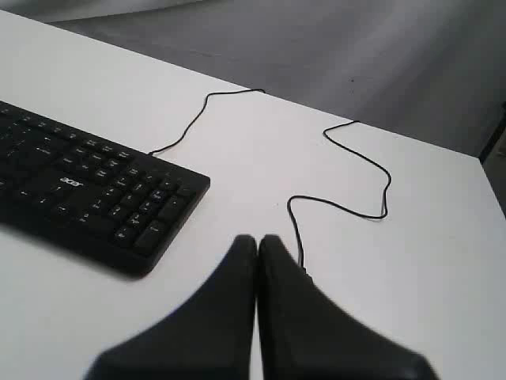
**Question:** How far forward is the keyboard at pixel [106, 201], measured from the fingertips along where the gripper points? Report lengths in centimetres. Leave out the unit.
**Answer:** 22.8

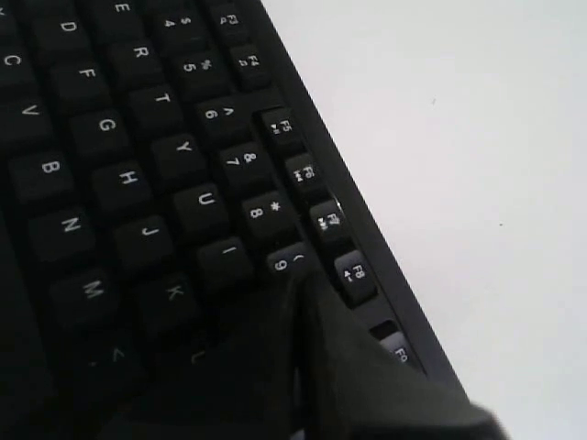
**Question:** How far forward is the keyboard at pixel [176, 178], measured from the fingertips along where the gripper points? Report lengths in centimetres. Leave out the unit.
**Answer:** 3.4

